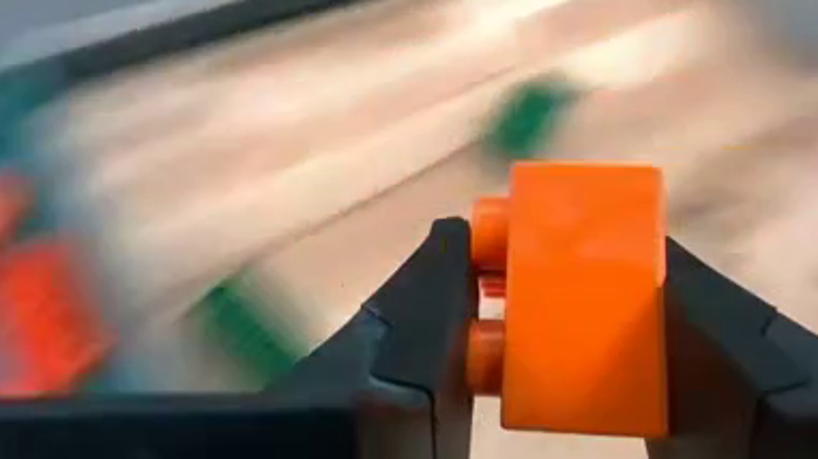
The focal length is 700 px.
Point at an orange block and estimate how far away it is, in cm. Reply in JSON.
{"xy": [587, 299], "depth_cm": 8.3}
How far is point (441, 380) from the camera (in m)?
0.063
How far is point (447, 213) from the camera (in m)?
0.415
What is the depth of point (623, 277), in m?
0.084
